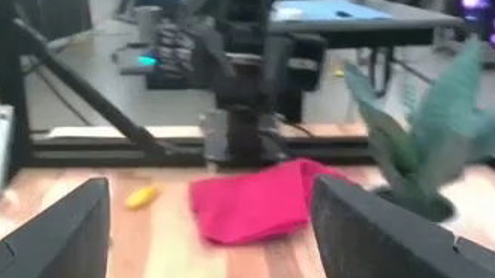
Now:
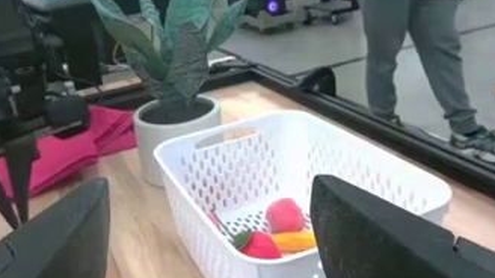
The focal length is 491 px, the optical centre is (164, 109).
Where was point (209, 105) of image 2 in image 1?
[448, 206]
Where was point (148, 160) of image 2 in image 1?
hidden
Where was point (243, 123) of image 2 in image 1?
out of view
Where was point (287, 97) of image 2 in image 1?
out of view
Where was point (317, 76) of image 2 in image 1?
out of view
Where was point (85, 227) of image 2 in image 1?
on the gripper
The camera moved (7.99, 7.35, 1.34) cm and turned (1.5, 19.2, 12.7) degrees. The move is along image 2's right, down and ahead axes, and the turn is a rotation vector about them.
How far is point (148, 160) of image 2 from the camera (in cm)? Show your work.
In image 1: hidden, so can't triangulate
Depth by eye: about 53.9 cm
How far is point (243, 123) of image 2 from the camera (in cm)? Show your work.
In image 1: out of view, so can't triangulate
Depth by eye: about 45.3 cm
